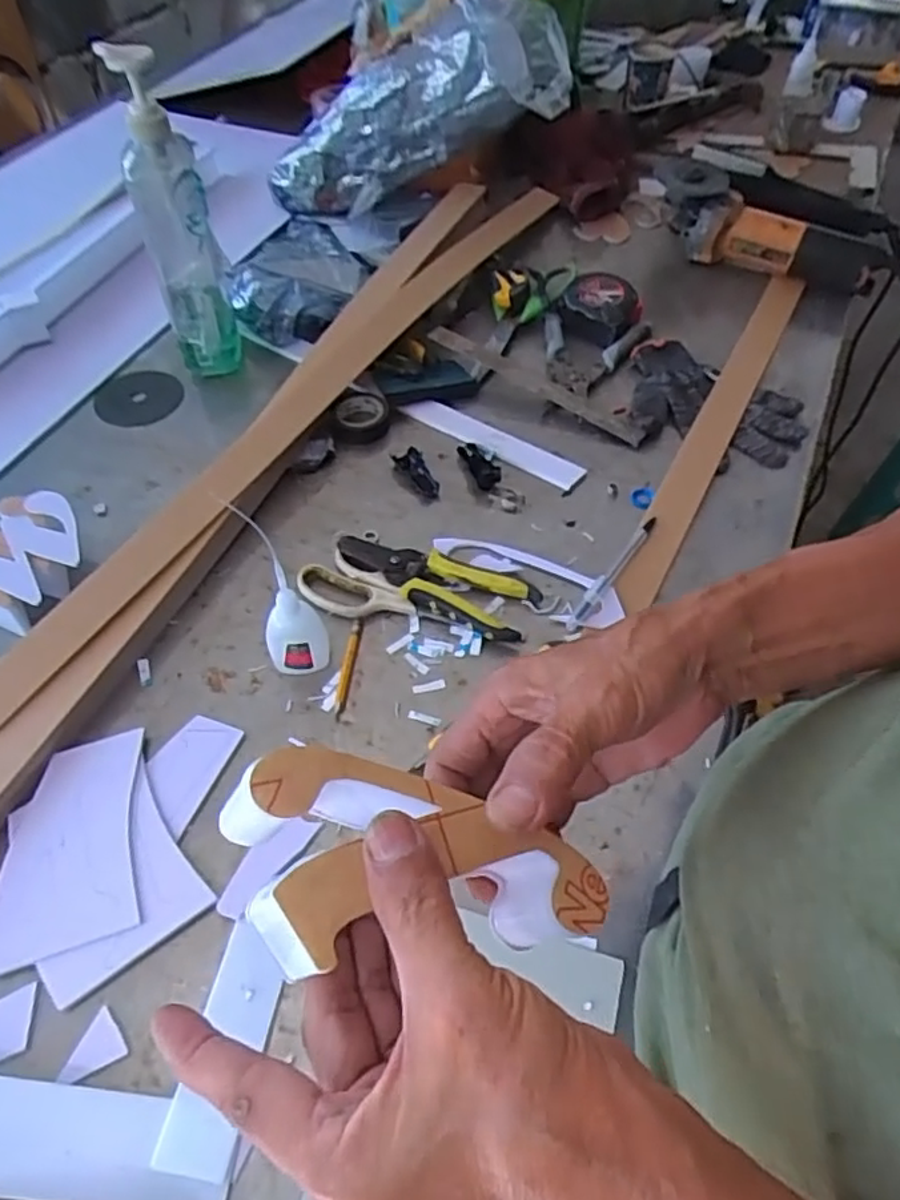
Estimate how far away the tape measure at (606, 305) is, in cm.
85.9
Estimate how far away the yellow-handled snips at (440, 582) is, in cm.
63.7
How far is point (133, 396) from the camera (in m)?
0.793
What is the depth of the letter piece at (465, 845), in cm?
27.5
